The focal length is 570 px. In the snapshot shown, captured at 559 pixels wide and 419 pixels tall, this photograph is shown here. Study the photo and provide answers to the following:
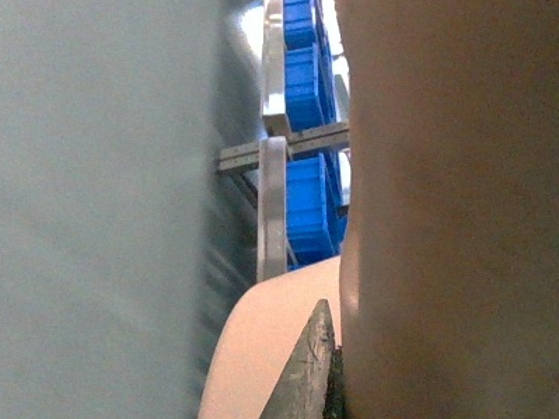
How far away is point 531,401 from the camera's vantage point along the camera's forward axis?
6.0cm

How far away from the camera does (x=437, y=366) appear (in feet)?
0.20

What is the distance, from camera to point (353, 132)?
56mm

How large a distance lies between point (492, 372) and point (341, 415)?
0.090 ft

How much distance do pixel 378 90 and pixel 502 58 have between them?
11 millimetres

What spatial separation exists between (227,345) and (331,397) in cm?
5.9

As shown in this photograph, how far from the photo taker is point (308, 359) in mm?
83

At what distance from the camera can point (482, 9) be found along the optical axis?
0.04 meters

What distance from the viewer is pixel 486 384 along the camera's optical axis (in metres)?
0.06

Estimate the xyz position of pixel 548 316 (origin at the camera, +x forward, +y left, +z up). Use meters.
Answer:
(0.053, -0.026, -0.010)

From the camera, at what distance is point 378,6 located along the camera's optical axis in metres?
0.05

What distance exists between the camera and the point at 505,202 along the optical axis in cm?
4.8

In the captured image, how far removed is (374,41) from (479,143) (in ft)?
0.04

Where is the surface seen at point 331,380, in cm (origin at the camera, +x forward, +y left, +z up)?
(8.0, -0.8, -2.4)

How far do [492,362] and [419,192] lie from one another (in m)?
0.02

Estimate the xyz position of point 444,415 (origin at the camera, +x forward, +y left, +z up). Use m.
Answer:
(0.066, -0.020, -0.024)

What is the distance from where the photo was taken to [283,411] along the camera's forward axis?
7.4 centimetres
